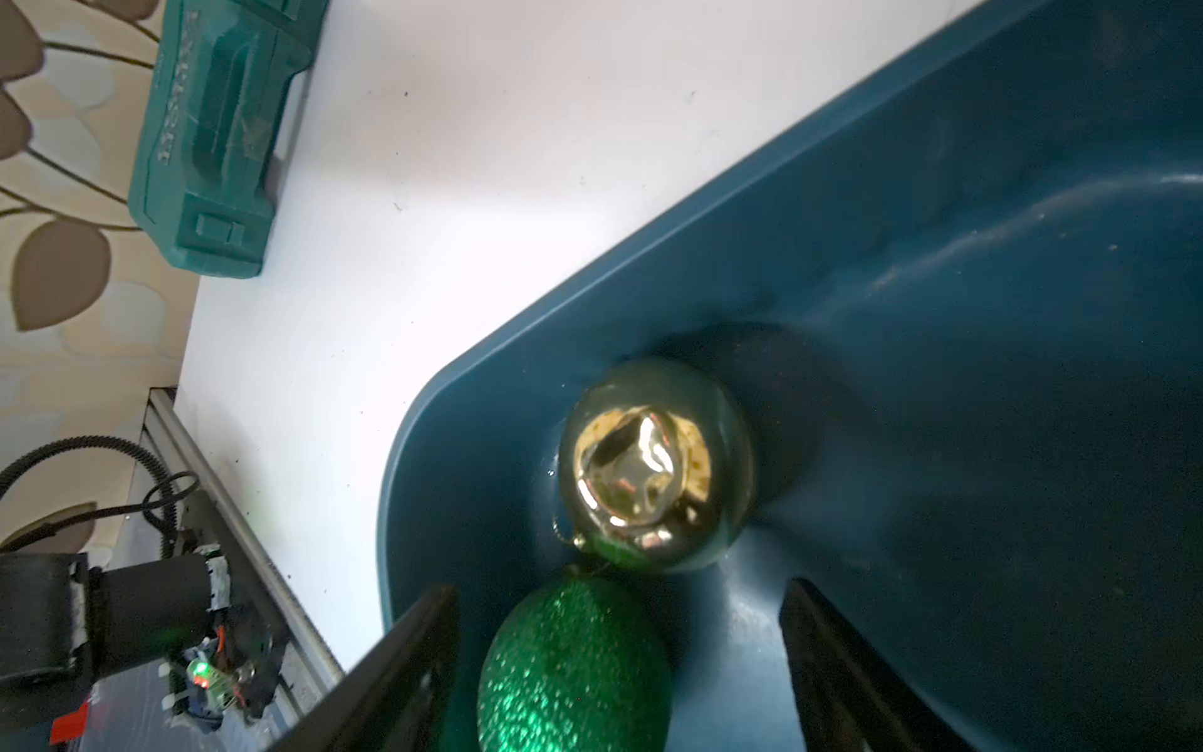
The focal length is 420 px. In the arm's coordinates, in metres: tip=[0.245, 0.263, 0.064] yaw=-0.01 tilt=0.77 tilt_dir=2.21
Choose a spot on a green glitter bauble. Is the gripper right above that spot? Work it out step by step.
Green glitter bauble: at (574, 675)
Where the gripper would land: (662, 573)
Gap right in the image ≈ -0.019 m
Gap up in the image ≈ -0.023 m
Image right, in the arm's axes = (cos(yaw), sin(yaw)) = (cos(-0.01), sin(-0.01)) = (1.000, -0.010)
Image up, in the arm's axes = (-sin(yaw), cos(yaw)) = (0.010, 1.000)
Move = gap right × image right + gap up × image up = -0.019 × (1.000, -0.010) + (-0.023) × (0.010, 1.000) = (-0.019, -0.023) m
Goal = tip + move = (0.245, 0.263) + (-0.019, -0.023) = (0.226, 0.240) m
Length of the move = √((-0.019)² + (-0.023)²) = 0.030 m
Lined up (within 0.02 m)? 0.030 ≥ 0.02, so no
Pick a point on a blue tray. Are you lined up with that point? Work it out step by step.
Blue tray: at (929, 280)
Where the gripper would land: (662, 573)
Gap right in the image ≈ 0.068 m
Gap up in the image ≈ 0.077 m
Image right, in the arm's axes = (cos(yaw), sin(yaw)) = (cos(-0.01), sin(-0.01)) = (1.000, -0.010)
Image up, in the arm's axes = (-sin(yaw), cos(yaw)) = (0.010, 1.000)
Move = gap right × image right + gap up × image up = 0.068 × (1.000, -0.010) + 0.077 × (0.010, 1.000) = (0.069, 0.076) m
Goal = tip + move = (0.245, 0.263) + (0.069, 0.076) = (0.314, 0.339) m
Length of the move = √(0.069² + 0.076²) = 0.103 m
Lined up (within 0.02 m)? 0.103 ≥ 0.02, so no
